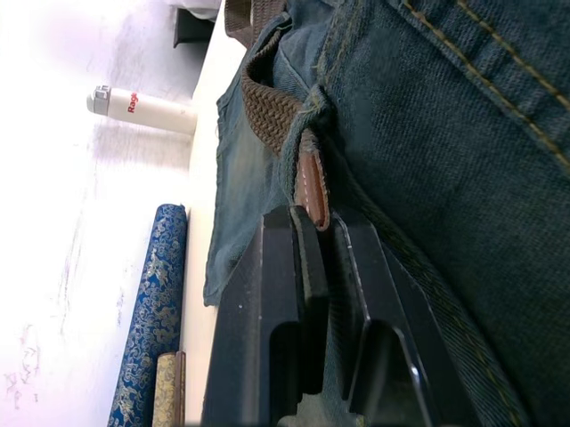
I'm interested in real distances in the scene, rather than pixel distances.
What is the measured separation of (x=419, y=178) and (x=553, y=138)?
0.095 ft

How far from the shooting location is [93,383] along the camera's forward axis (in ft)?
1.741

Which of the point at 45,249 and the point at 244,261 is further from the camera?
the point at 45,249

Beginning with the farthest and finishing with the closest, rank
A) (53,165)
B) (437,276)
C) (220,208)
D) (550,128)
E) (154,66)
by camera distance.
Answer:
(154,66)
(53,165)
(220,208)
(437,276)
(550,128)

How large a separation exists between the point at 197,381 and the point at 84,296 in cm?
28.8

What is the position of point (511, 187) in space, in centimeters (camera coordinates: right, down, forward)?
(4.6, -0.5, 6.8)

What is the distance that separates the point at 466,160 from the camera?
2.97 inches

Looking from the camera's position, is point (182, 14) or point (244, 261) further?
point (182, 14)

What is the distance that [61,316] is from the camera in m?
0.561

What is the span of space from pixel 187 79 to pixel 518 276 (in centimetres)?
90.9

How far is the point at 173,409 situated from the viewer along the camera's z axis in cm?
46.3

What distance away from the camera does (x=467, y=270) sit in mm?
77

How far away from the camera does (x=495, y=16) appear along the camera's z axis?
2.70 inches

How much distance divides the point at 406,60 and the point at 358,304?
6.0cm

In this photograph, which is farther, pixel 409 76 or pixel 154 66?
pixel 154 66

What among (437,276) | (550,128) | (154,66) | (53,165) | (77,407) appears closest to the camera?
(550,128)

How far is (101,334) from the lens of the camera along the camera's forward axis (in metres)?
0.566

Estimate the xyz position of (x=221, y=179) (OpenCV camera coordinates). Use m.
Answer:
(-0.074, -0.040, 0.429)

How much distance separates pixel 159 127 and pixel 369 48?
28.09 inches

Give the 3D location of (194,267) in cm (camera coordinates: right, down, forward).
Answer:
(-13.5, 8.6, 54.4)

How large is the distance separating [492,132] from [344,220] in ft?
0.115

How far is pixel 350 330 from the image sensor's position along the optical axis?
6.3cm

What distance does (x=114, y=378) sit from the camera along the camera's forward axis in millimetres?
543
